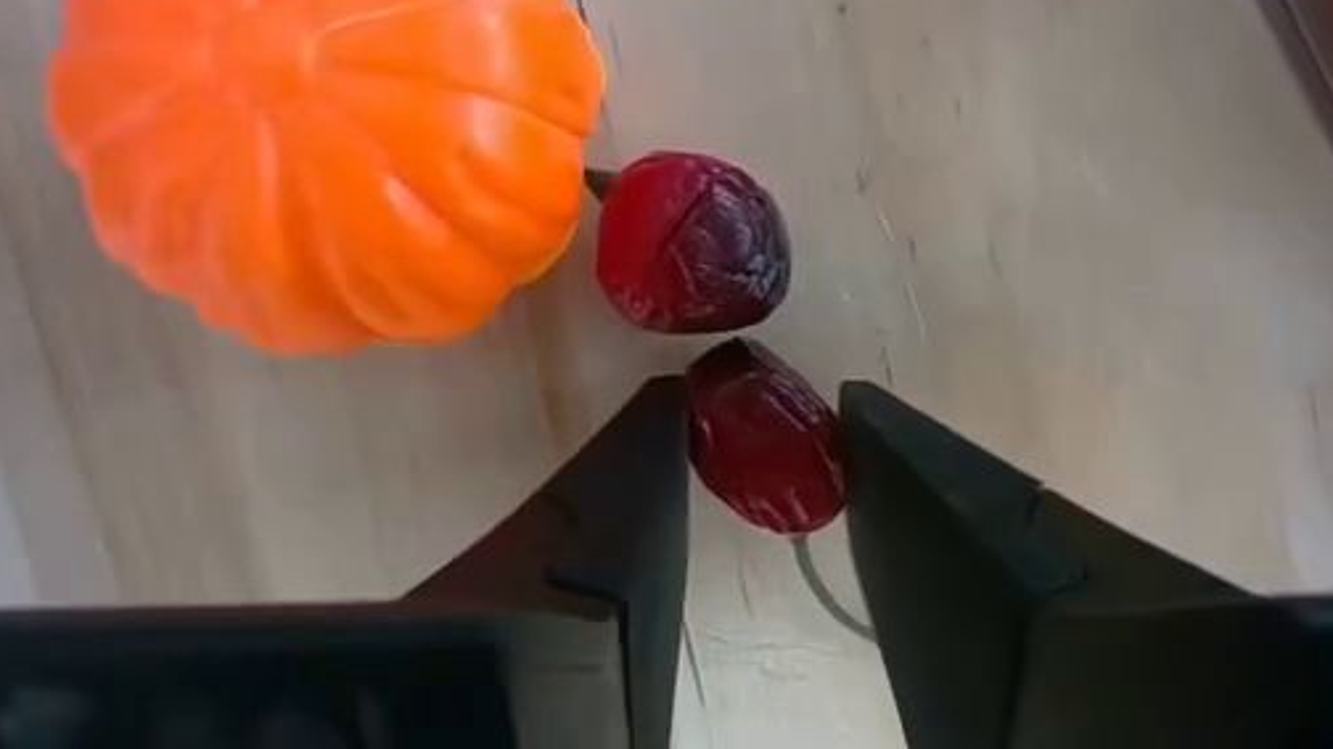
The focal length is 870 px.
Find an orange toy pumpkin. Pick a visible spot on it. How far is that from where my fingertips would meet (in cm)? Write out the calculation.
Where the fingertips would meet: at (786, 418), depth ≈ 10.9 cm
Orange toy pumpkin: at (326, 78), depth ≈ 7.4 cm
Ahead = object depth − fingertip depth = 7.4 − 10.9 = -3.5 cm
Right of the fingertips ≈ -4.3 cm
Down from the fingertips ≈ -3.5 cm
Distance = √(ahead² + right² + down²) = √((-3.5)² + (-4.3)² + (-3.5)²) = 6.6 cm
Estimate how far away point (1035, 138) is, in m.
0.115
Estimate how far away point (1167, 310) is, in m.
0.117
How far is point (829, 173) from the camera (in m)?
0.113
